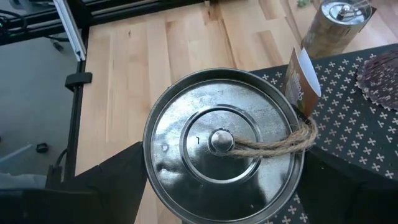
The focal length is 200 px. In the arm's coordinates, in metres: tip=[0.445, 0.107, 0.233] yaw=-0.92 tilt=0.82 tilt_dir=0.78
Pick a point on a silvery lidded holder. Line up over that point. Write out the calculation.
Silvery lidded holder: pixel (224, 143)
Spot straight below the gripper: (217, 147)
Gap right in the picture ≈ 0.005 m
Gap up in the picture ≈ -0.002 m
Picture right, in the arm's axes = (cos(yaw), sin(yaw)) = (cos(-0.92), sin(-0.92)) = (0.606, -0.796)
Picture up, in the arm's axes = (-sin(yaw), cos(yaw)) = (0.796, 0.606)
Move = gap right × picture right + gap up × picture up = 0.005 × (0.606, -0.796) + (-0.002) × (0.796, 0.606) = (0.001, -0.005) m
New position = tip + move = (0.445, 0.107) + (0.001, -0.005) = (0.446, 0.102) m
Distance to move = √(0.001² + (-0.005)²) = 0.005 m
Lined up to begin with (within 0.02 m)? 0.005 < 0.02, so yes
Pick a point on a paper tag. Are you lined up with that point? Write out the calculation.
Paper tag: pixel (301, 84)
Spot straight below the gripper: (217, 147)
Gap right in the picture ≈ 0.042 m
Gap up in the picture ≈ 0.024 m
Picture right, in the arm's axes = (cos(yaw), sin(yaw)) = (cos(-0.92), sin(-0.92)) = (0.606, -0.796)
Picture up, in the arm's axes = (-sin(yaw), cos(yaw)) = (0.796, 0.606)
Move = gap right × picture right + gap up × picture up = 0.042 × (0.606, -0.796) + 0.024 × (0.796, 0.606) = (0.045, -0.019) m
New position = tip + move = (0.445, 0.107) + (0.045, -0.019) = (0.490, 0.088) m
Distance to move = √(0.045² + (-0.019)²) = 0.049 m
Lined up (within 0.02 m)? 0.049 ≥ 0.02, so no
